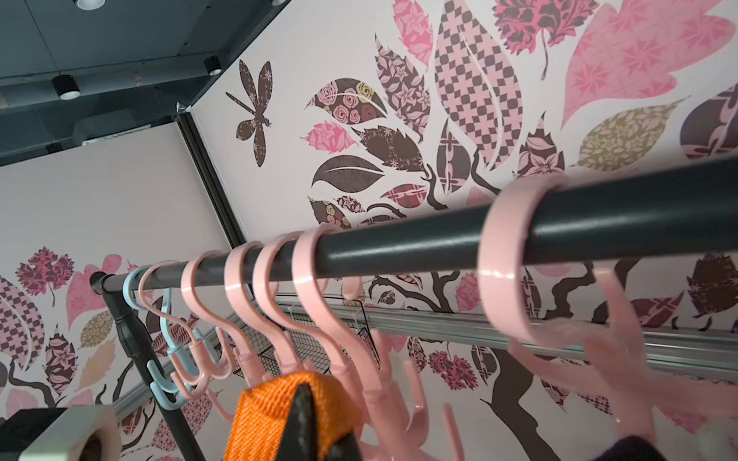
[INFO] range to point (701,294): 15.9 in
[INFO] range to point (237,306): 6.6 in
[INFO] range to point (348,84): 19.8 in
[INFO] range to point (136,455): 26.0 in
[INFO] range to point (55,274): 22.6 in
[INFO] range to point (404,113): 18.6 in
